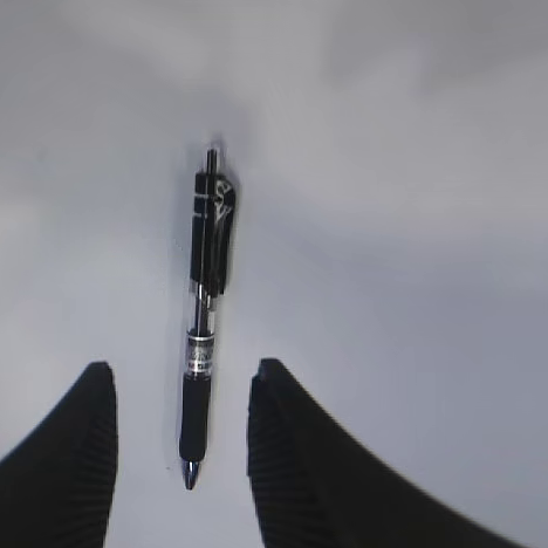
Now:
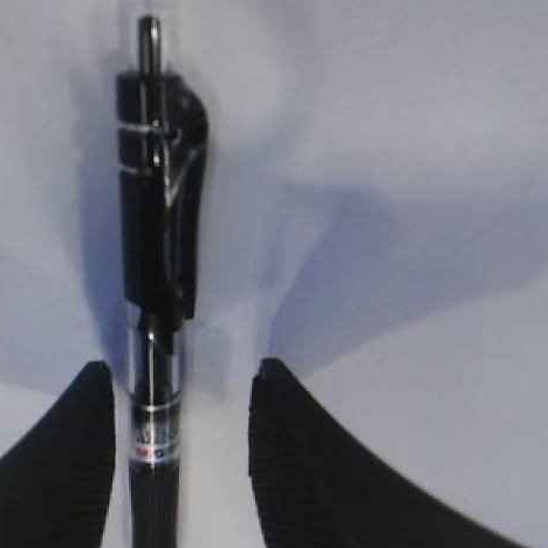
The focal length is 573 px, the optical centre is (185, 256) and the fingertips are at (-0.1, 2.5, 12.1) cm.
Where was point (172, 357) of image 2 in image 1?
[211, 312]
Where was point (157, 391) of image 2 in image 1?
[201, 329]
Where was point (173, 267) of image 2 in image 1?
[215, 265]
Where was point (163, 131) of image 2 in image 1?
[214, 198]
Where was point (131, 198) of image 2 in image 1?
[197, 228]
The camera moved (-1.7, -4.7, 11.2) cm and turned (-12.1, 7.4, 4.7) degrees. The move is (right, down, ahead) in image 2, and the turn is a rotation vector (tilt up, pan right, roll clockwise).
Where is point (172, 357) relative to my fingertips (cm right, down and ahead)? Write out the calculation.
Match in image 1: (211, 312)
Lens distortion: small
With the camera's turn undone = (211, 312) rotated by (12.1, -7.4, -4.7) degrees = (136, 191)
Shift in y = 191 - 357 = -166 px
Pixels from centre = 191 - 256 = -65 px
Depth = (focal length × move down - pixels from centre × move ahead) / shift = (573 × (-4.7) - (-65) × 11.2) / (-166) = (-2693.1 - (-728)) / (-166) = -1965.1 / (-166) = 11.8 cm
Right of the camera = (x - centre x) × depth / focal length = (172 - 185) × 11.8 / 573 = -0.3 cm
Down from the camera = (y - centre y) × depth / focal length = (357 - 256) × 11.8 / 573 = 2.1 cm
From the fingertips = (right, down, depth) - fingertips = (-0.3, 2.1, 11.8) - (-0.1, 2.5, 12.1) = (-0.2, -0.4, -0.3) cm
Would the fingertips close on that exact spot? yes
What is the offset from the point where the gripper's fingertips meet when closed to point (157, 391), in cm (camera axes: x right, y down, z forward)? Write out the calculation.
Match in image 1: (201, 329)
Lens distortion: small
With the camera's turn undone = (201, 329) rotated by (12.1, -7.4, -4.7) degrees = (128, 209)
Shift in y = 209 - 391 = -182 px
Pixels from centre = 209 - 256 = -47 px
Depth = (focal length × move down - pixels from centre × move ahead) / shift = (573 × (-4.7) - (-47) × 11.2) / (-182) = (-2693.1 - (-526.4)) / (-182) = -2166.7 / (-182) = 11.9 cm
Right of the camera = (x - centre x) × depth / focal length = (157 - 185) × 11.9 / 573 = -0.6 cm
Down from the camera = (y - centre y) × depth / focal length = (391 - 256) × 11.9 / 573 = 2.8 cm
From the fingertips = (right, down, depth) - fingertips = (-0.6, 2.8, 11.9) - (-0.1, 2.5, 12.1) = (-0.5, 0.3, -0.2) cm
Would the fingertips close on that exact spot? yes
